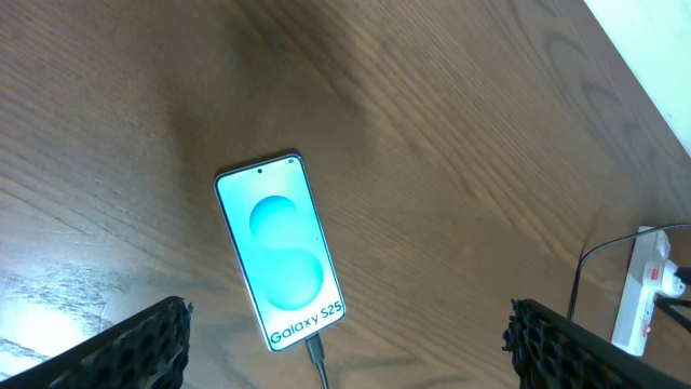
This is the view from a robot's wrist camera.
- With 30 centimetres more along my pointing direction, would I still be short of the phone near (x=262, y=189)?
[1] Yes
[2] No
- [2]
- How much do the fingers need to go left or right to get in line with the phone near (x=262, y=189)?
[1] 6.5 centimetres right
[2] 6.5 centimetres left
- [2]
